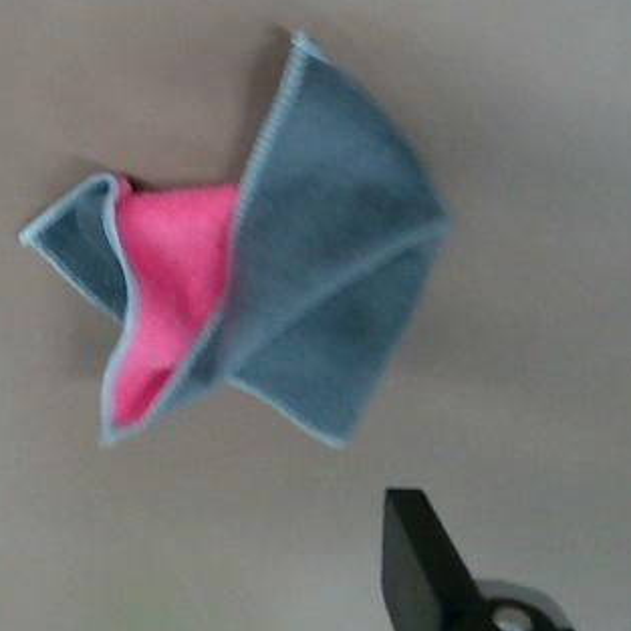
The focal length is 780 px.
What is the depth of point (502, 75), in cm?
34.8
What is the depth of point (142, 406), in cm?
39.9
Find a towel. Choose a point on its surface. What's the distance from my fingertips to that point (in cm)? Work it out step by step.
Where the fingertips would meet: at (161, 502), depth ≈ 16.4 cm
Towel: at (273, 285), depth ≈ 37.4 cm
Forward = object depth - fingertip depth = 37.4 - 16.4 = 21.0 cm
Right of the fingertips ≈ 4.0 cm
Down from the fingertips ≈ -2.8 cm
Straight-line distance = √(forward² + right² + down²) = √(21.0² + 4.0² + (-2.8)²) = 21.6 cm
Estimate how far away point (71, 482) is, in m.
0.45
